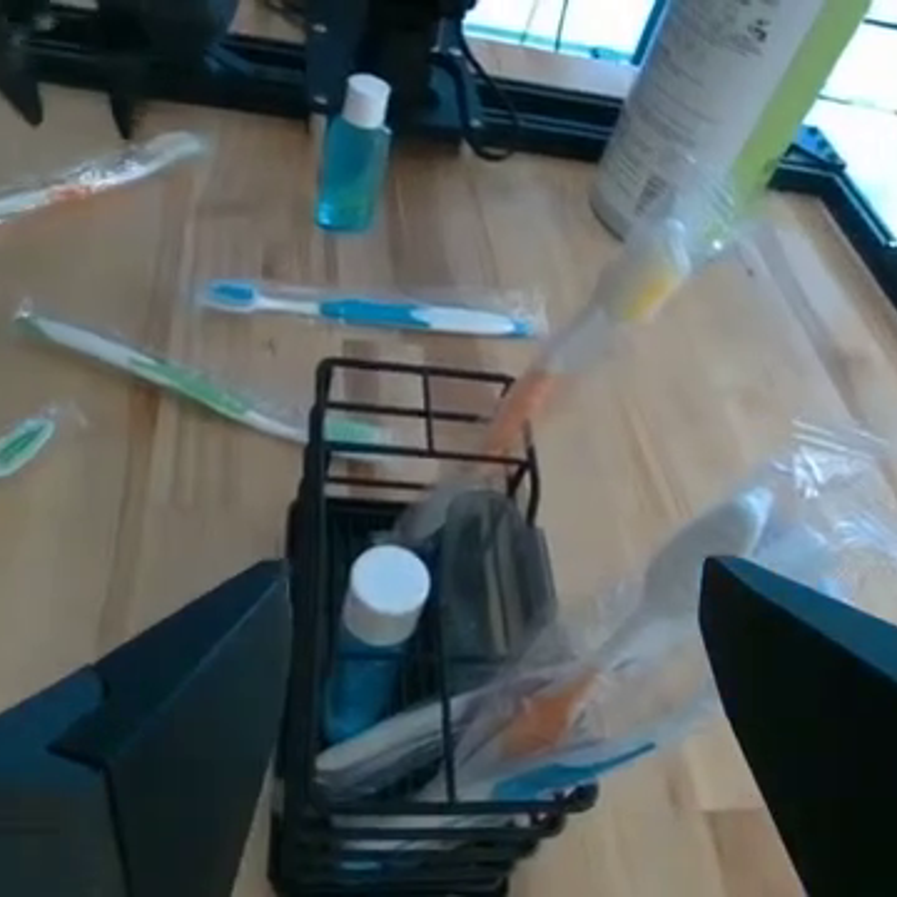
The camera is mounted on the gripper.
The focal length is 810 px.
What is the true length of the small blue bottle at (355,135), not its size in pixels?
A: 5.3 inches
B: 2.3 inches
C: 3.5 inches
C
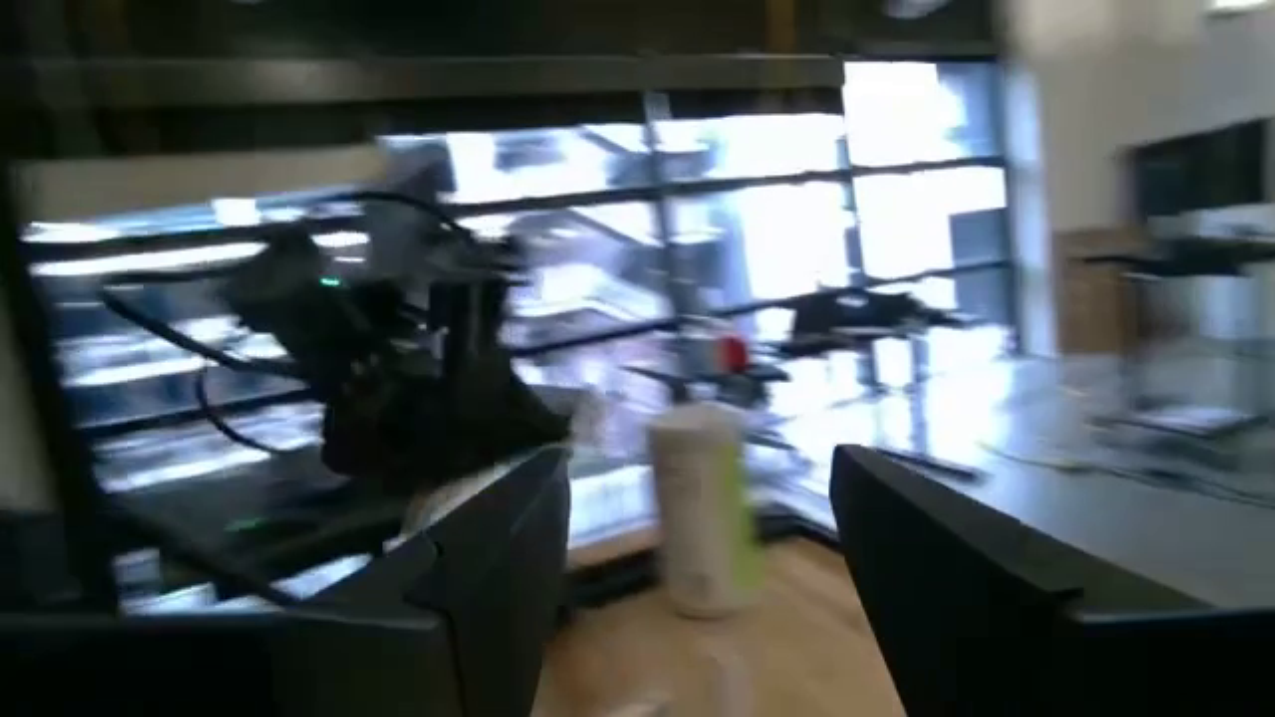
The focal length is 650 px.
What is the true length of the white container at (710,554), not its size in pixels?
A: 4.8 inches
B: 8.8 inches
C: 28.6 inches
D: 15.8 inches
B
